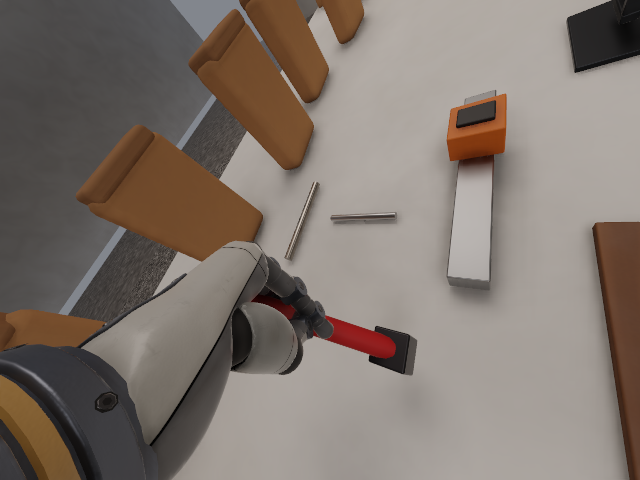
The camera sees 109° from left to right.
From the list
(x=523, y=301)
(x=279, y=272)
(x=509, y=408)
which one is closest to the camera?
(x=279, y=272)

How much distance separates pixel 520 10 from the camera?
42.8 centimetres

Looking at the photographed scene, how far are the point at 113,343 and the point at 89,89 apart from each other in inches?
259.56

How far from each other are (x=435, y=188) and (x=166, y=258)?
3.004m

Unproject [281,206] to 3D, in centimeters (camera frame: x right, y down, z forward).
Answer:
(-9.2, -8.0, 54.5)

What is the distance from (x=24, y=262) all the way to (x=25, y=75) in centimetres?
301.1

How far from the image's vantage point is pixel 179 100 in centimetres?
545.7

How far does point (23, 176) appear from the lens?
3674 mm

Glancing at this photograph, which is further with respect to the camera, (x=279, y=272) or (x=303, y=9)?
(x=303, y=9)

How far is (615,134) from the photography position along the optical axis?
0.844 feet

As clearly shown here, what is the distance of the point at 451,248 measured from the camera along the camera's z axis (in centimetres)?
26.5

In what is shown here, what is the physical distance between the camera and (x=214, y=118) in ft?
15.225

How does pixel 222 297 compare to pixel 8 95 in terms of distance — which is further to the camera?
pixel 8 95

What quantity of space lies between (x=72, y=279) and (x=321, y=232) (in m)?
5.862

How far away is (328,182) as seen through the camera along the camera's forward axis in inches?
19.39

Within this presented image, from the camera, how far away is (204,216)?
433mm

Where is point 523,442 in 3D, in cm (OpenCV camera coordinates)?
(17.0, 16.9, 19.1)

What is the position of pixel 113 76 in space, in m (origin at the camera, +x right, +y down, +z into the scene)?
(-4.083, -3.232, 4.507)

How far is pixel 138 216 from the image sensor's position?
1.153 feet

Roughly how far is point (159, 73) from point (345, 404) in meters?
7.225

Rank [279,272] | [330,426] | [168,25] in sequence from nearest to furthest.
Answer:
[279,272] < [330,426] < [168,25]

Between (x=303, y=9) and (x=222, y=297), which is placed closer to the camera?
(x=222, y=297)

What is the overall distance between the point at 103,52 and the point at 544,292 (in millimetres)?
7065
